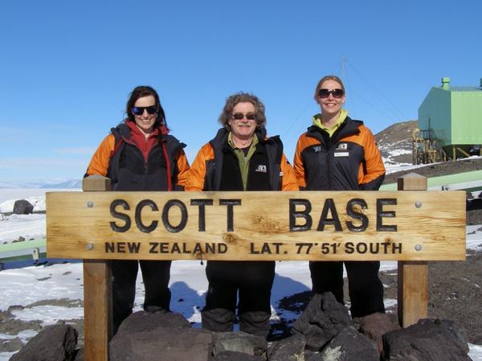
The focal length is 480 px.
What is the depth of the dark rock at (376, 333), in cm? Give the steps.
Endpoints: (352, 319), (382, 350)
Actual size ≈ 30.6 cm
Size in pixels = sqrt((382 - 352)^2 + (350 - 319)^2) = 43 px
Depth = focal length * actual size / size in pixels = 480 * 30.6 / 43 = 341.6 cm
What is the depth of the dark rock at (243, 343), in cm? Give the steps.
Endpoints: (213, 342), (267, 343)
Actual size ≈ 37.5 cm
Size in pixels = sqrt((267 - 213)^2 + (343 - 342)^2) = 54 px
Depth = focal length * actual size / size in pixels = 480 * 37.5 / 54 = 333.3 cm
